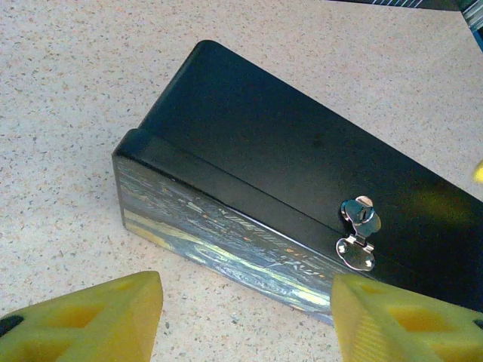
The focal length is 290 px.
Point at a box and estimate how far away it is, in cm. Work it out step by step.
Position in the image: (242, 176)
Opposite edges: (144, 119), (457, 304)
Apparent size = √((457 − 144)² + (304 − 119)²) = 364 px
Real size ≈ 19.0 cm
Distance from the camera = focal length × real size ÷ apparent size = 290 × 19.0 ÷ 364 = 15.1 cm
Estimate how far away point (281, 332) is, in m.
0.296
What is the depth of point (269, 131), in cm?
15.2
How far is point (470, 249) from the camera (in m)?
0.173
